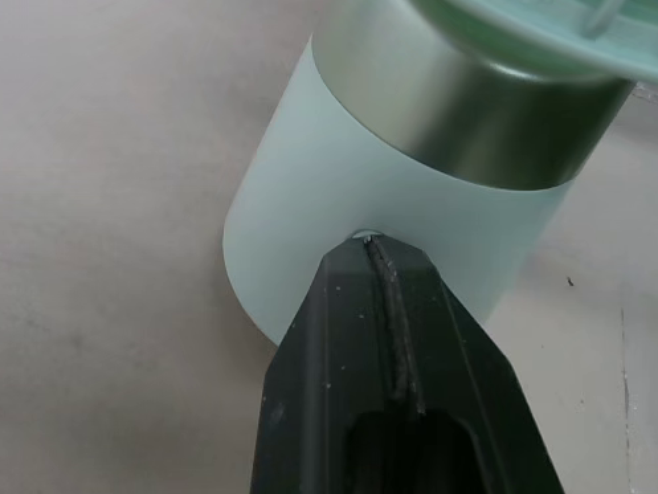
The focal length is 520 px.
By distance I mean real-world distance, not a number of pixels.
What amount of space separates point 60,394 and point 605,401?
0.460 ft

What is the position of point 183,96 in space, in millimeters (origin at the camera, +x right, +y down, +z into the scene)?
(-52, -54, 185)

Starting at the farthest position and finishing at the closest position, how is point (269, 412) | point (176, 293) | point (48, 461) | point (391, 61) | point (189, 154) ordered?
point (189, 154), point (176, 293), point (48, 461), point (391, 61), point (269, 412)

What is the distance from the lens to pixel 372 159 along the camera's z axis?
0.091 meters

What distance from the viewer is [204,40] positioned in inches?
8.21

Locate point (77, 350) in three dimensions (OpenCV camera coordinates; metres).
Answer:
(-0.058, 0.024, 0.122)

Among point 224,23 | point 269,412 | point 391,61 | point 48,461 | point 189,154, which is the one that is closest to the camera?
point 269,412

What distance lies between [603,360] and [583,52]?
120 millimetres

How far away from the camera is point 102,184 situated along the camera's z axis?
5.97 inches

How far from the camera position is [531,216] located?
0.099 meters

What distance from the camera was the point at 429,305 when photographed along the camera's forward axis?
0.072 meters

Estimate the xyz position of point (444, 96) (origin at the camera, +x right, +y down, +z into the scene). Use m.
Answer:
(0.018, -0.024, 0.082)

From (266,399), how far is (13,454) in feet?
0.242

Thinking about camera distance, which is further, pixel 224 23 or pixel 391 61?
pixel 224 23

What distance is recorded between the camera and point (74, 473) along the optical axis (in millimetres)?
107

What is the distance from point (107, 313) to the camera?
0.421 ft

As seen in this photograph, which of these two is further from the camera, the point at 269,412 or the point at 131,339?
the point at 131,339

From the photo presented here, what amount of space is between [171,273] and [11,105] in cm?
8.2

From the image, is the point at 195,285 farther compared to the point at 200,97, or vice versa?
the point at 200,97

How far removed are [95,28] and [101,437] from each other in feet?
0.518

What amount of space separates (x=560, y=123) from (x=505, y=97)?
0.012 m

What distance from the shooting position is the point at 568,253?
0.177 m

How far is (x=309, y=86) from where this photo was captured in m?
0.098
